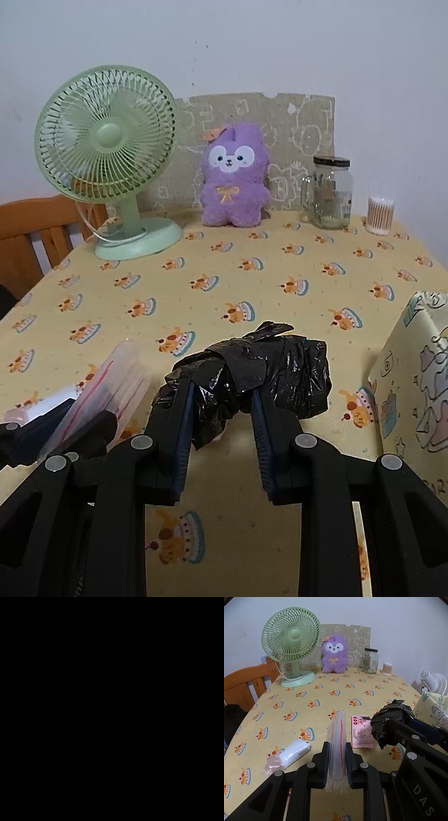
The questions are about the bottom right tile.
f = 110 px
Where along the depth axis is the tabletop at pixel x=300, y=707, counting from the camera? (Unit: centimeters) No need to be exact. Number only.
29

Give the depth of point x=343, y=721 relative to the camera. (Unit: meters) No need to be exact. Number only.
0.13

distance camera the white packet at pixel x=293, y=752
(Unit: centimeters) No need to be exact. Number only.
16

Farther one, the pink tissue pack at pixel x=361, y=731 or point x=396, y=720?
pink tissue pack at pixel x=361, y=731

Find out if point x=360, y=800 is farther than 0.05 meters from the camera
Yes

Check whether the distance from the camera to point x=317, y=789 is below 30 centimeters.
Yes

